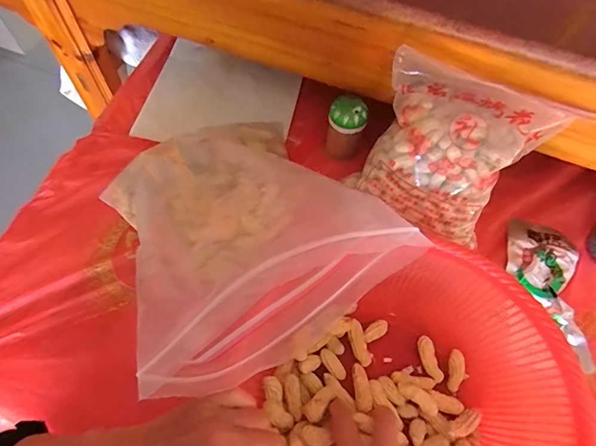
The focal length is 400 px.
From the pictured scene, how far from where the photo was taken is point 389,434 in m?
0.333

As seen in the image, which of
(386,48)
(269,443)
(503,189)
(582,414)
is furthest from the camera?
(503,189)

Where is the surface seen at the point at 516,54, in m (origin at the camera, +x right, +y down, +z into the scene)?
(0.192, -0.148, 0.352)

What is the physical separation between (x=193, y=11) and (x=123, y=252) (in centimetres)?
31.1

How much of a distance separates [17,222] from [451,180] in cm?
49.4

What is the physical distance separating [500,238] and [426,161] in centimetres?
16.1

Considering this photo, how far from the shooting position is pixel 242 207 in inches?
17.02

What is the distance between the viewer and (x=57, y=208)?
0.484m

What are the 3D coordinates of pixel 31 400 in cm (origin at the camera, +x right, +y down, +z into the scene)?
(-27.1, 18.0, 40.8)

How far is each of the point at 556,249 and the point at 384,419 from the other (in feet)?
0.985

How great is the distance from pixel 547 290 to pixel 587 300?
5.0cm

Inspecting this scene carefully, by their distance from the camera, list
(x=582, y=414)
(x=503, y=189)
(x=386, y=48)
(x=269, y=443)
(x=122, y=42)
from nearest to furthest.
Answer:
(x=269, y=443), (x=582, y=414), (x=386, y=48), (x=503, y=189), (x=122, y=42)

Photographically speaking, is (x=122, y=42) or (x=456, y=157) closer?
(x=456, y=157)

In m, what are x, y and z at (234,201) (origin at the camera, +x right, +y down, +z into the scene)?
(-0.068, -0.023, 0.436)

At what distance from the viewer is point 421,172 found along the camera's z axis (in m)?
0.416

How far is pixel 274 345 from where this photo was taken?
12.57 inches

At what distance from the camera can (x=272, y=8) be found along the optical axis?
436mm

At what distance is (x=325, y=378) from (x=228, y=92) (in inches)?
15.93

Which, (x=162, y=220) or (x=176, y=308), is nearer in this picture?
(x=176, y=308)

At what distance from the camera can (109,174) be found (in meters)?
0.503

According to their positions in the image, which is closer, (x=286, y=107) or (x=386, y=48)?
(x=386, y=48)

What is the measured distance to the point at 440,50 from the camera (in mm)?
375

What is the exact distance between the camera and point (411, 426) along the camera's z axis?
383mm
